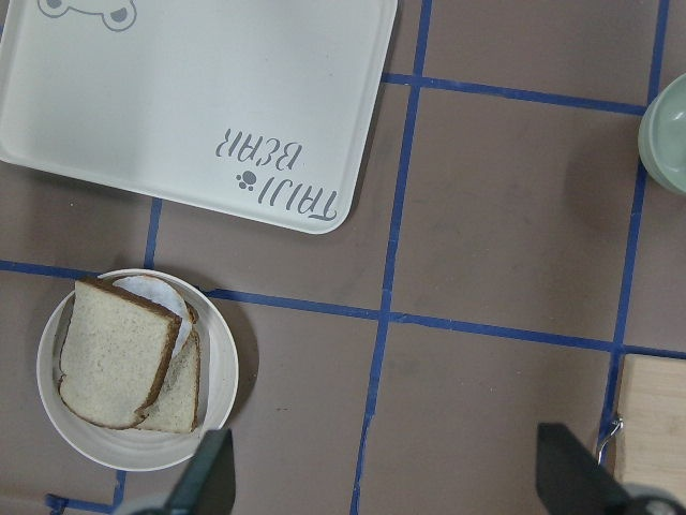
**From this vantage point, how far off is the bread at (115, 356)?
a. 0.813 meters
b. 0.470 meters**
b

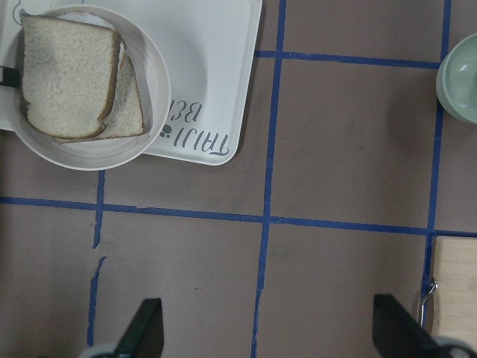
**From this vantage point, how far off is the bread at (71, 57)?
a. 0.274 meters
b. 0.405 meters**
b

